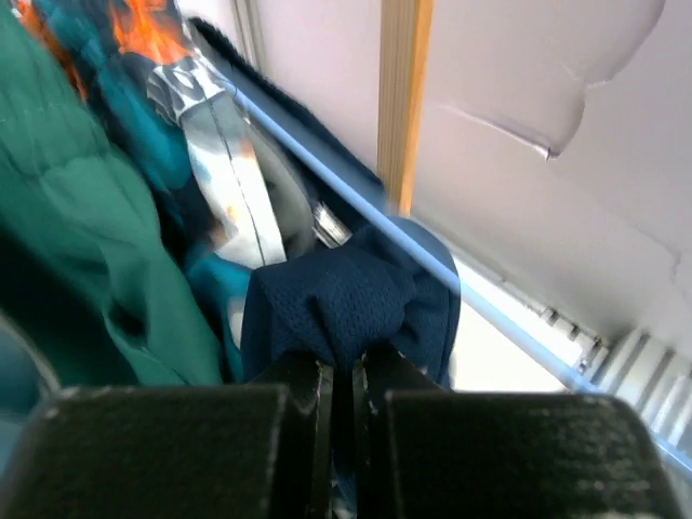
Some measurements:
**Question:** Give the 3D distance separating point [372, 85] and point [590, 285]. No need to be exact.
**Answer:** 0.39 metres

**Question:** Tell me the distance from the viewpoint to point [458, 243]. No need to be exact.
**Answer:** 0.63 metres

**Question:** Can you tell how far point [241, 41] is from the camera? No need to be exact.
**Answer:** 0.72 metres

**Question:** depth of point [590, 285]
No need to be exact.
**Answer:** 0.51 metres

